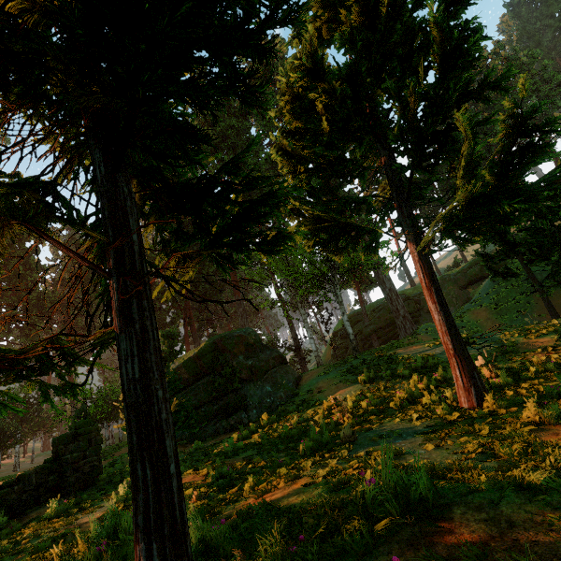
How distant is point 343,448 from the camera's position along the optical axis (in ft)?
17.5

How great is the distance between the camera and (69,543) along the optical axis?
4.89 metres

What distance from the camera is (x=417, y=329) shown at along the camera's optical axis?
2755 centimetres

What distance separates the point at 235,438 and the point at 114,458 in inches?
407

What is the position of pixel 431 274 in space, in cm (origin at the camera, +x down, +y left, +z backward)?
(-14, -384, -756)

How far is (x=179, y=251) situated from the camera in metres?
3.15

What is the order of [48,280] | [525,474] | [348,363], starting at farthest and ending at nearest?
[48,280]
[348,363]
[525,474]

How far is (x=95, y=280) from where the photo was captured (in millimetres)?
1540

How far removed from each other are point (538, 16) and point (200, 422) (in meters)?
108

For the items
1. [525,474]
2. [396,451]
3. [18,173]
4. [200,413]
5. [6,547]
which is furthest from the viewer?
[200,413]

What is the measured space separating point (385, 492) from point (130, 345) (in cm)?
260

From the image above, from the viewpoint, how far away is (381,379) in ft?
39.9

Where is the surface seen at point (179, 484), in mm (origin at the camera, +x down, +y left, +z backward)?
(848, 421, -1231)

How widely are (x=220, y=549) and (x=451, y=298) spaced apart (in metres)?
41.7

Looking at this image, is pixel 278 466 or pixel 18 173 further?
pixel 278 466

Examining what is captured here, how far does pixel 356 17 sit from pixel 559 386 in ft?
31.4

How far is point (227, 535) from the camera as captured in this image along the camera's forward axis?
2.85m

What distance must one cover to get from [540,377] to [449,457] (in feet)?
22.3

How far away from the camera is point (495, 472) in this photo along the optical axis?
313 centimetres

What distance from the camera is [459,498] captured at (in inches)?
106

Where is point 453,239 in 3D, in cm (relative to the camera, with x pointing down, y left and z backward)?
(-96, -412, -707)

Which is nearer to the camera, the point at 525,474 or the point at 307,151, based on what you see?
the point at 525,474

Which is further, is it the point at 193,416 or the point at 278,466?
the point at 193,416
